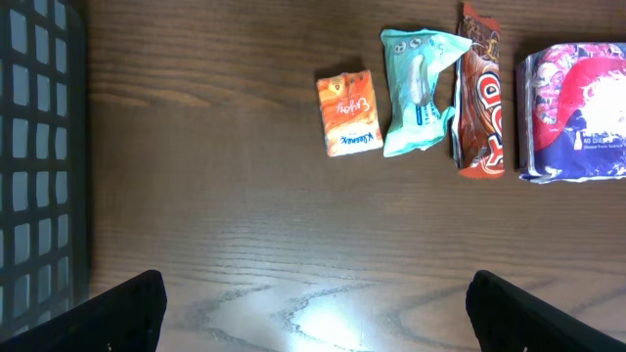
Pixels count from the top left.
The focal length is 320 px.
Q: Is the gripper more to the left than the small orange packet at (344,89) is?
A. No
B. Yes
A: B. Yes
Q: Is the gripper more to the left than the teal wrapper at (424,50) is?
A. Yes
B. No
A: A. Yes
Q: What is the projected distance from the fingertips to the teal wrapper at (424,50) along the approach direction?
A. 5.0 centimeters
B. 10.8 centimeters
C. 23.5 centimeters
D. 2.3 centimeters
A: C. 23.5 centimeters
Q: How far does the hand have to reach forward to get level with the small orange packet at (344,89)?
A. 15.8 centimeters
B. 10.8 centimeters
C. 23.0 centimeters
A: C. 23.0 centimeters
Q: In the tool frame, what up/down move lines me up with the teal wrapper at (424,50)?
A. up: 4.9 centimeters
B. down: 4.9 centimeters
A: A. up: 4.9 centimeters
